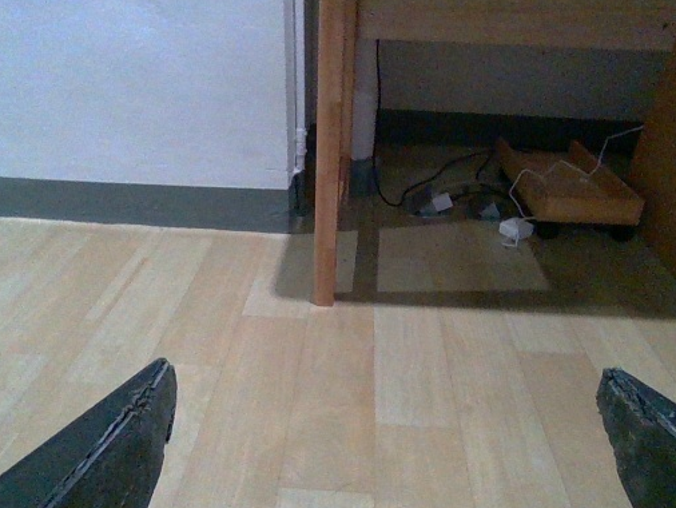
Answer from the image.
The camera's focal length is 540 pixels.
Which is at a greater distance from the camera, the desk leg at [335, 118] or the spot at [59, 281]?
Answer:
the spot at [59, 281]
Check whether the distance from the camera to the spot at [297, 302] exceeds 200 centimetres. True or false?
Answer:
false
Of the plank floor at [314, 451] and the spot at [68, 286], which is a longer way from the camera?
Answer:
the spot at [68, 286]
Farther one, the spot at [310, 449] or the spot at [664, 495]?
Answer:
the spot at [310, 449]
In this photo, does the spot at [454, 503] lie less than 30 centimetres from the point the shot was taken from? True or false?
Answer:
false
